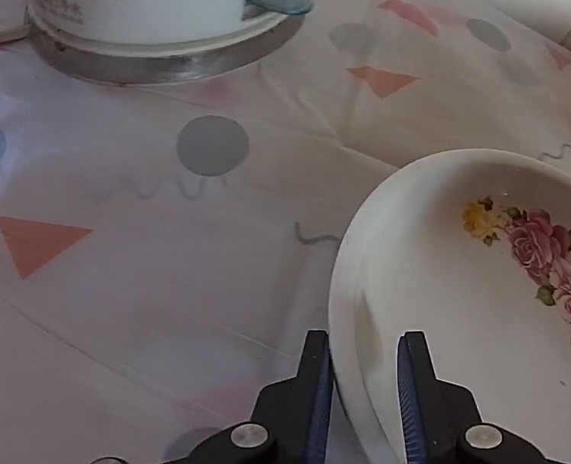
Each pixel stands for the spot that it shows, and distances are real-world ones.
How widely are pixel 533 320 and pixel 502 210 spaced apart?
4.2 cm

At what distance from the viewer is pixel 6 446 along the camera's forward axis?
11.3 centimetres

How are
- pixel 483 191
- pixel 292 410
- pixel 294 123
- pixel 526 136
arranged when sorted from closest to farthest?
pixel 292 410
pixel 483 191
pixel 294 123
pixel 526 136

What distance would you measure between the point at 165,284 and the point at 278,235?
0.138ft

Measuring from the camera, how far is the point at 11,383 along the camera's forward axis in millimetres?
123

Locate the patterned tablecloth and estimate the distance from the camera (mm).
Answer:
(62, 162), 164 mm

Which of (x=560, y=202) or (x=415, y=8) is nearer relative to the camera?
(x=560, y=202)

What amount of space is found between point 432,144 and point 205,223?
10.5 cm

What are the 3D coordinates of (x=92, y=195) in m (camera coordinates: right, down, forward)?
(-0.070, -0.012, 0.159)

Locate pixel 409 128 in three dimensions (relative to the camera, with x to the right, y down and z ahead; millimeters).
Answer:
(54, -46, 200)

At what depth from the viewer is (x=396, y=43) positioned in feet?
0.755

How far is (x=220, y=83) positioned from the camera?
19.4 cm

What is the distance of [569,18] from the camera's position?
0.264 meters

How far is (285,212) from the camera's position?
0.168 meters

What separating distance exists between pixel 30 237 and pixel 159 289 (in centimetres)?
5.1

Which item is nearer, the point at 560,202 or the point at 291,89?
the point at 560,202

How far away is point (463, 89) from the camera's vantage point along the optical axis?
221 millimetres

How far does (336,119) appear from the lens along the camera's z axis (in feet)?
0.638
